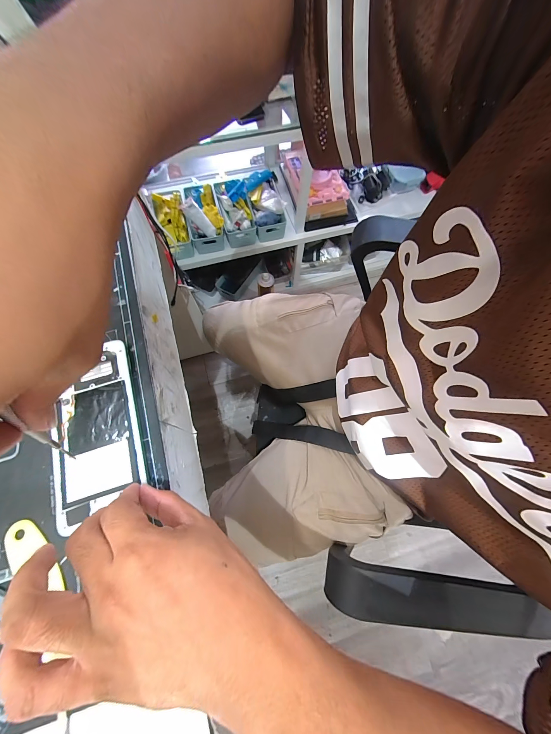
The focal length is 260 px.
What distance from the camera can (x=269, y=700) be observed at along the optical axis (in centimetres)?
13.4

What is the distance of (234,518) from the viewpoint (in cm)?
44.7

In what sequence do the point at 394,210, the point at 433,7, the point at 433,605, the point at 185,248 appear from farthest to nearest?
the point at 394,210
the point at 185,248
the point at 433,605
the point at 433,7

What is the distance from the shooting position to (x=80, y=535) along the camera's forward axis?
16.1 centimetres

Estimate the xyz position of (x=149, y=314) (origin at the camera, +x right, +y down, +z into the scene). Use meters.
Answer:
(-0.153, -0.063, 0.318)

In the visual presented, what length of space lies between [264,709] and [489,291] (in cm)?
27.2

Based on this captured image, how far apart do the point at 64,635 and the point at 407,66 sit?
0.365 metres

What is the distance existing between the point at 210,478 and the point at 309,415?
2.118ft

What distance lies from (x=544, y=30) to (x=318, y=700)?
35.4cm

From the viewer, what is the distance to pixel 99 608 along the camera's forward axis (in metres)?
0.133

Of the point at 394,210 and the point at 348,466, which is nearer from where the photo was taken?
the point at 348,466

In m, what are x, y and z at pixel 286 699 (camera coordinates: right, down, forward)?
(0.006, 0.171, 0.135)

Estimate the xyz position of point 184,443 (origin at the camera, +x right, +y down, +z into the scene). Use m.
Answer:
(-0.107, 0.091, 0.310)

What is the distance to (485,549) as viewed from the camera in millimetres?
215

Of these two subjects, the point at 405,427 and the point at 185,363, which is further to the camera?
the point at 185,363

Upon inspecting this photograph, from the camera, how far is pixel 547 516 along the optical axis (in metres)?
0.164

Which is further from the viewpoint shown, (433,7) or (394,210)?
(394,210)

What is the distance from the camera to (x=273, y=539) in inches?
16.85

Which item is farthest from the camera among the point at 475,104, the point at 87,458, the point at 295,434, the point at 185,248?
the point at 185,248

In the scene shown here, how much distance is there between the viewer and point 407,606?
319 mm

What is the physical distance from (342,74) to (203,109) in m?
0.105

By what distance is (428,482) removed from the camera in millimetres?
275

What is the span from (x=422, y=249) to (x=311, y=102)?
5.48 inches
